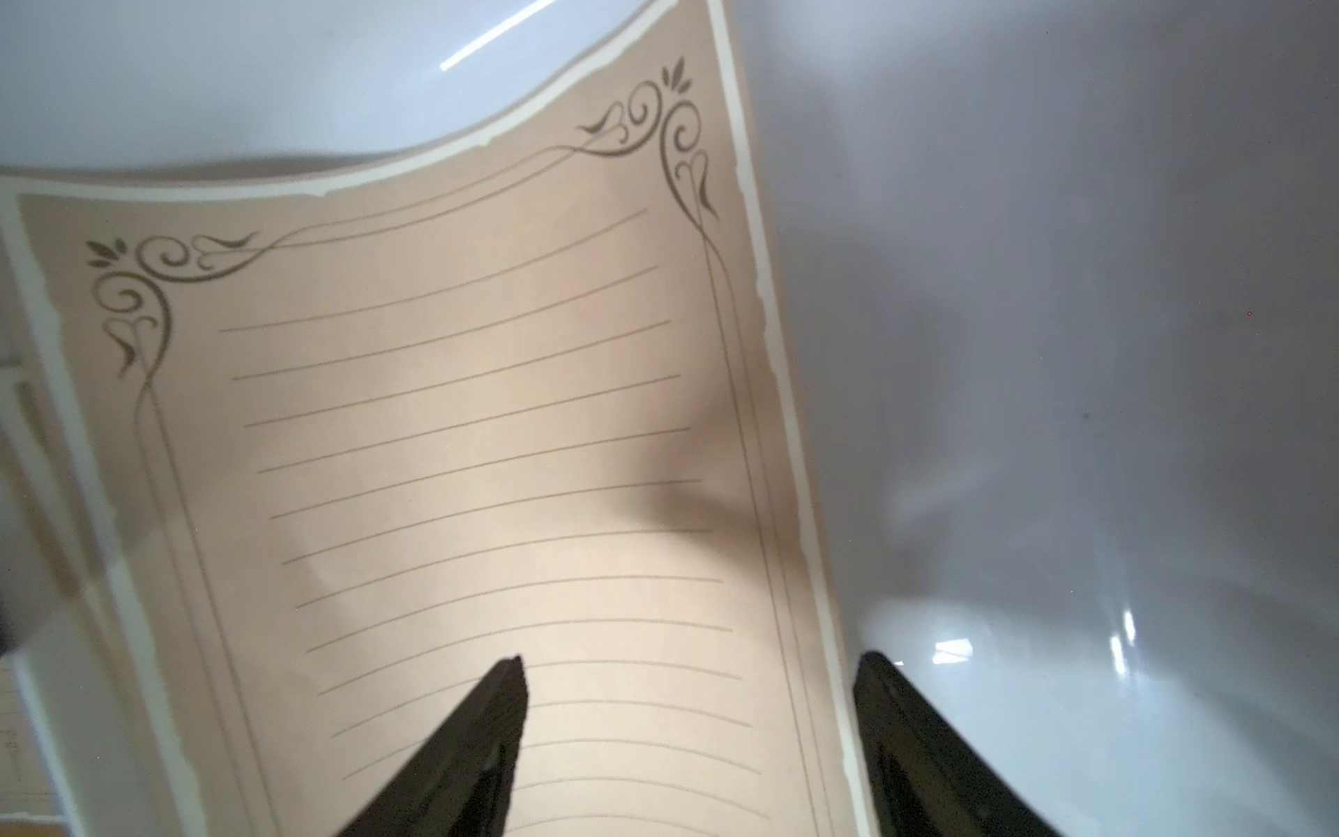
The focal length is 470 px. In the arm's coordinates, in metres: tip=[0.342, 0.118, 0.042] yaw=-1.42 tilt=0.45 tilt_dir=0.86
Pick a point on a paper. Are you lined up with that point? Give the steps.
Paper: pixel (415, 388)
Spot straight below the gripper: (715, 604)
Offset right in the picture ~ -0.086 m
Offset up in the picture ~ 0.053 m
Picture right, in the arm's axes = (cos(yaw), sin(yaw)) = (cos(-1.42), sin(-1.42)) = (0.150, -0.989)
Picture up, in the arm's axes = (-sin(yaw), cos(yaw)) = (0.989, 0.150)
Move = offset right * picture right + offset up * picture up = -0.086 * (0.150, -0.989) + 0.053 * (0.989, 0.150) = (0.040, 0.093) m
Goal = tip + move = (0.342, 0.118) + (0.040, 0.093) = (0.382, 0.211) m
Length of the move = sqrt(0.040**2 + 0.093**2) = 0.101 m
Lined up (within 0.02 m)? 0.101 >= 0.02, so no
